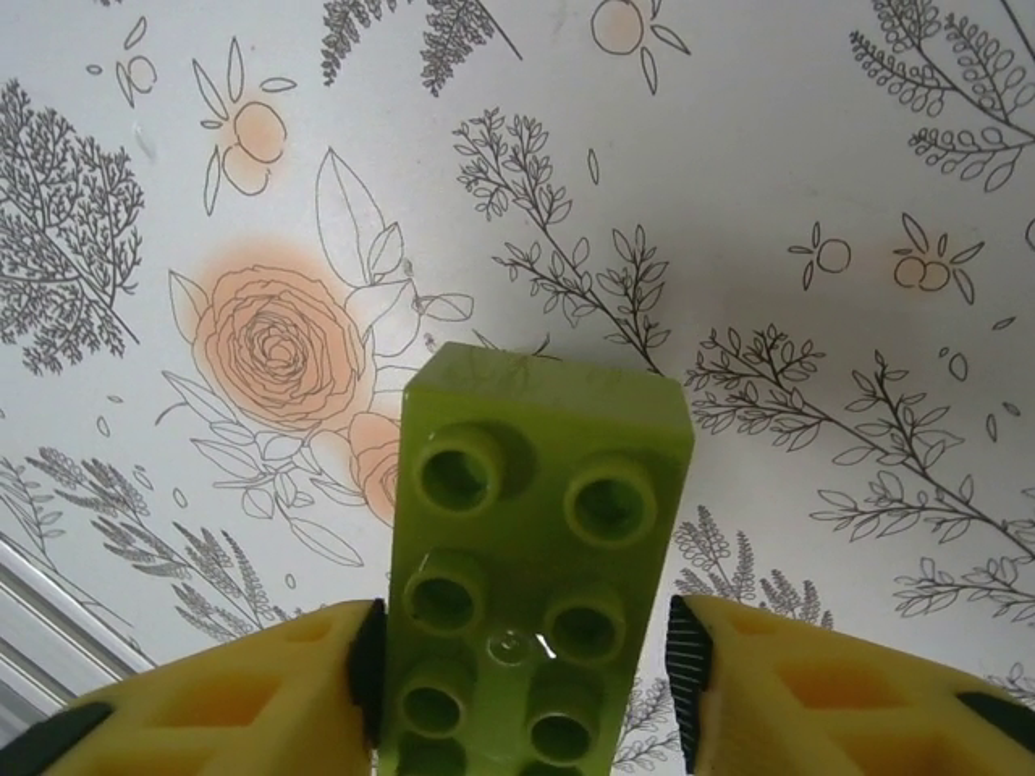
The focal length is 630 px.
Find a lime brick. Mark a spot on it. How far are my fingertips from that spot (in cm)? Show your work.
Where the fingertips would meet: pixel (530, 628), depth ≈ 9.3 cm
Lime brick: pixel (534, 568), depth ≈ 8.3 cm
Ahead = object depth − fingertip depth = 8.3 − 9.3 = -1.0 cm
Right of the fingertips ≈ 0.0 cm
Down from the fingertips ≈ -1.2 cm
Total distance = √(ahead² + right² + down²) = √((-1.0)² + 0.0² + (-1.2)²) = 1.6 cm
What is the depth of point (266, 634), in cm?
7.9
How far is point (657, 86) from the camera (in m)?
0.10
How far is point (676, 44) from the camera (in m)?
0.10
